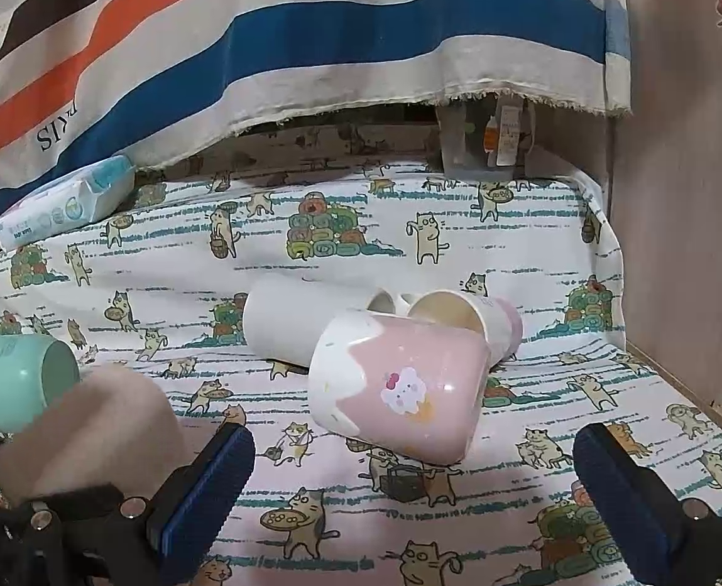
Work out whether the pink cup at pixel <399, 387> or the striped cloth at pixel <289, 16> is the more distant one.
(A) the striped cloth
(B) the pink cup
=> (A) the striped cloth
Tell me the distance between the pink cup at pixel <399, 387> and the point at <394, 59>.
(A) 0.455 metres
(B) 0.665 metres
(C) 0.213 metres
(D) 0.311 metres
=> (D) 0.311 metres
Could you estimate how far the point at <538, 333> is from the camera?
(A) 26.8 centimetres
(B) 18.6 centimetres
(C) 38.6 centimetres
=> (C) 38.6 centimetres
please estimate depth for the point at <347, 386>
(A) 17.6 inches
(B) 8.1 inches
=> (B) 8.1 inches
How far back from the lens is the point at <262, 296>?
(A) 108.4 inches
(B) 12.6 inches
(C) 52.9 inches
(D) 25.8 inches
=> (B) 12.6 inches
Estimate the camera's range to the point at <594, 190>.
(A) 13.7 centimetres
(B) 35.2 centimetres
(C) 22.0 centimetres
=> (B) 35.2 centimetres
